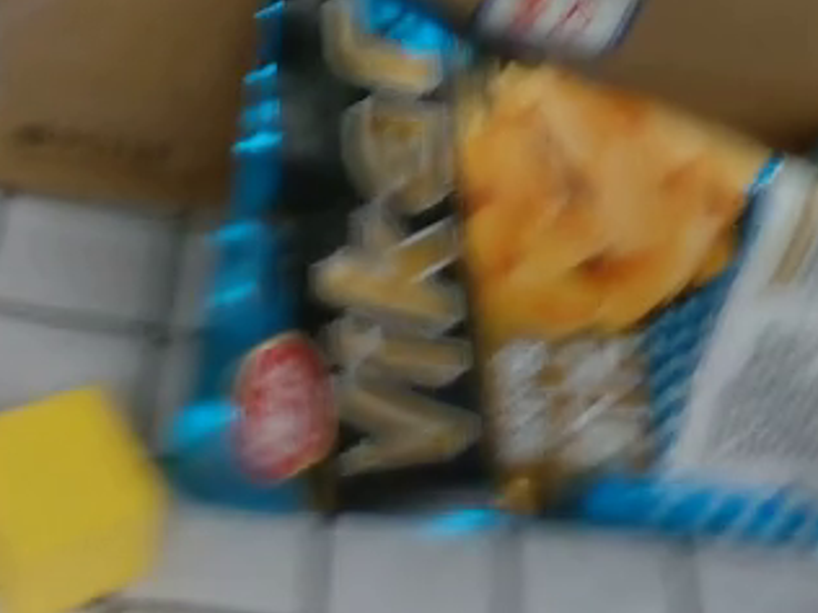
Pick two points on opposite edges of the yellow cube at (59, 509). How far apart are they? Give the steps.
Actual size ≈ 4.9 cm
Edge pixels: (17, 409), (97, 597)
Size in pixels = √((97 − 17)² + (597 − 409)²) = 204 px
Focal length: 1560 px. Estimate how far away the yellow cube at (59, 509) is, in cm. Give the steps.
Distance = focal length × actual size ÷ size in pixels = 1560 × 4.9 ÷ 204 = 37.5 cm
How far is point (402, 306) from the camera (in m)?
0.392
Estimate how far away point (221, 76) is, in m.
0.427
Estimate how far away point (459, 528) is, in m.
0.420
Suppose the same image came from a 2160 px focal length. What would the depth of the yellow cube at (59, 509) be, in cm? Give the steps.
Distance = focal length × actual size ÷ size in pixels = 2160 × 4.9 ÷ 204 = 51.9 cm
